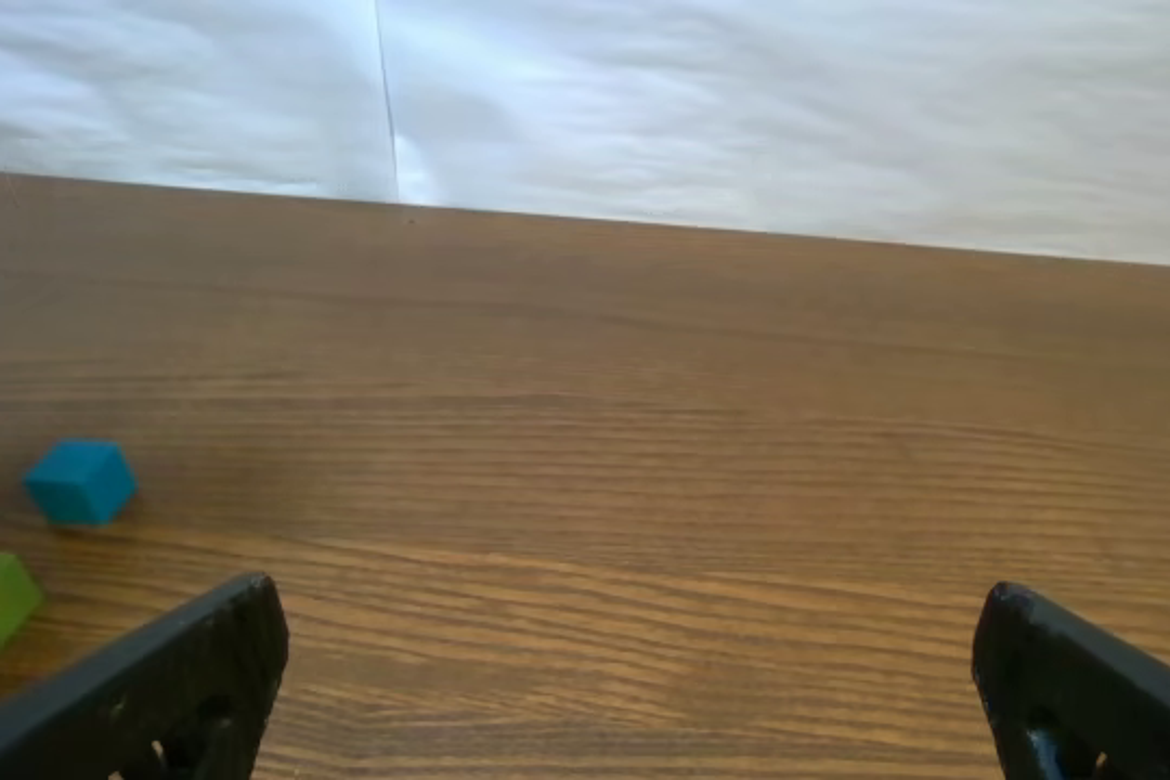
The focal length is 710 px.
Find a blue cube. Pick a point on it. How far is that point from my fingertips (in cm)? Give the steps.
Where the fingertips would meet: at (627, 615), depth: about 9.9 cm
Blue cube: at (83, 482), depth: about 30.6 cm
Forward = object depth - fingertip depth = 30.6 - 9.9 = 20.7 cm
Right of the fingertips: about -23.6 cm
Down from the fingertips: about 0.6 cm
Straight-line distance = sqrt(forward^2 + right^2 + down^2) = sqrt(20.7^2 + (-23.6)^2 + 0.6^2) = 31.4 cm
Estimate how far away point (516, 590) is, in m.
0.297
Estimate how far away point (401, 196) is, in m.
0.625
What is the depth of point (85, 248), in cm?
52.6
